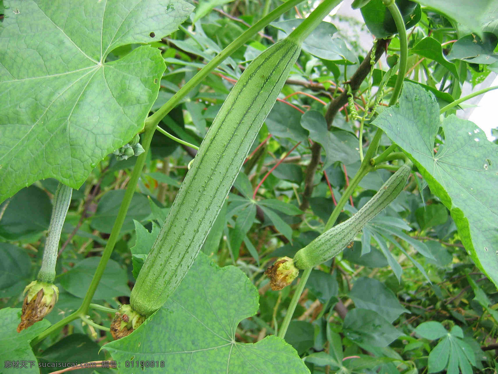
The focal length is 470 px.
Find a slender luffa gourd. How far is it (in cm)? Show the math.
Location: (211, 175)
Endpoints: (140, 312), (287, 37)
Apparent size = sqrt((287 - 140)**2 + (312 - 37)**2) = 312 px
Real size ~ 23.3 cm
Distance = focal length * real size / apparent size = 470 * 23.3 / 312 = 35.1 cm
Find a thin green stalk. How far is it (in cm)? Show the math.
Location: (110, 241)
Endpoints: (34, 344), (155, 128)
Apparent size = sqrt((155 - 34)**2 + (344 - 128)**2) = 248 px
Real size ~ 22.3 cm
Distance = focal length * real size / apparent size = 470 * 22.3 / 248 = 42.3 cm
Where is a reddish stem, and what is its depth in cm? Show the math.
Location: (272, 170)
Endpoints: (252, 198), (299, 142)
Apparent size = sqrt((299 - 252)**2 + (198 - 142)**2) = 73 px
Real size ~ 10.6 cm
Distance = focal length * real size / apparent size = 470 * 10.6 / 73 = 68.2 cm
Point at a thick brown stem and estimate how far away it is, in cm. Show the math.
Location: (332, 115)
Endpoints: (299, 207), (378, 40)
Apparent size = sqrt((378 - 299)**2 + (207 - 40)**2) = 185 px
Real size ~ 22.9 cm
Distance = focal length * real size / apparent size = 470 * 22.9 / 185 = 58.2 cm
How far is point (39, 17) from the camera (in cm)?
39.9
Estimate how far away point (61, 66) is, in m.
0.383
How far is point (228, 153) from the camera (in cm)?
34.4
